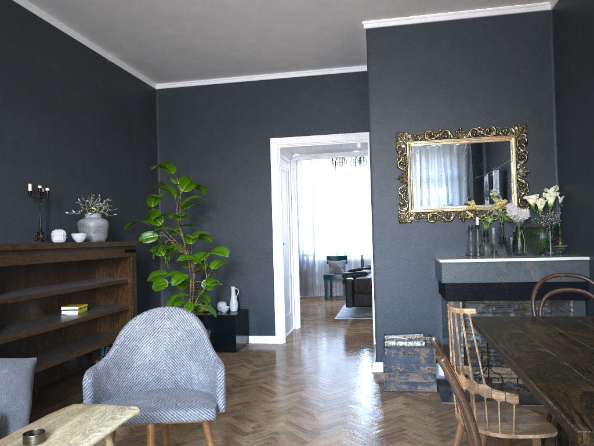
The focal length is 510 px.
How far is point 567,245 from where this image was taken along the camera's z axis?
3.98 meters

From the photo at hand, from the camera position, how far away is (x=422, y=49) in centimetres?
436

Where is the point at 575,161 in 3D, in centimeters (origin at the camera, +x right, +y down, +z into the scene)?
(203, -51, 376)

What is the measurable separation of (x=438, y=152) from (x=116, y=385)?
3.08 m

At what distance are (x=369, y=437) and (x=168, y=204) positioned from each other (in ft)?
12.7

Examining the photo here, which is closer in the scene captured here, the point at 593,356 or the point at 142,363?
the point at 593,356

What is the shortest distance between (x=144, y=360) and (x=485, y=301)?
2807mm

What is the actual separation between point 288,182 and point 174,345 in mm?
4106

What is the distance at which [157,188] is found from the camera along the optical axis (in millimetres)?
5983

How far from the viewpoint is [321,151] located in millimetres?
6433

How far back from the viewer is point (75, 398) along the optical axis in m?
3.65

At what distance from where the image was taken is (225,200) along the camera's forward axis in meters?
5.86

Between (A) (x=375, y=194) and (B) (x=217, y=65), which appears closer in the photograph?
(A) (x=375, y=194)

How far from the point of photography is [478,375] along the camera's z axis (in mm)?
4079

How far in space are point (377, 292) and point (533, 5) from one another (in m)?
2.66

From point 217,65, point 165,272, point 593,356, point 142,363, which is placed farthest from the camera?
point 217,65

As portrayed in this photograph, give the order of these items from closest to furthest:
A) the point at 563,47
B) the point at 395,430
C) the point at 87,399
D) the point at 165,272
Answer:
the point at 87,399, the point at 395,430, the point at 563,47, the point at 165,272

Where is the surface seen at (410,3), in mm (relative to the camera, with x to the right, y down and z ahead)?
(908, -1814, 4095)

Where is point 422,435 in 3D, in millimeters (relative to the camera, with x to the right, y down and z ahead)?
(721, 1174, 2954)

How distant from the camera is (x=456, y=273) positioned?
12.2 ft

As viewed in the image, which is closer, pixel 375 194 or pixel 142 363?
pixel 142 363

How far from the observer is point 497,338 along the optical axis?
2.09 meters

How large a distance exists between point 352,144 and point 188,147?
1.90 meters
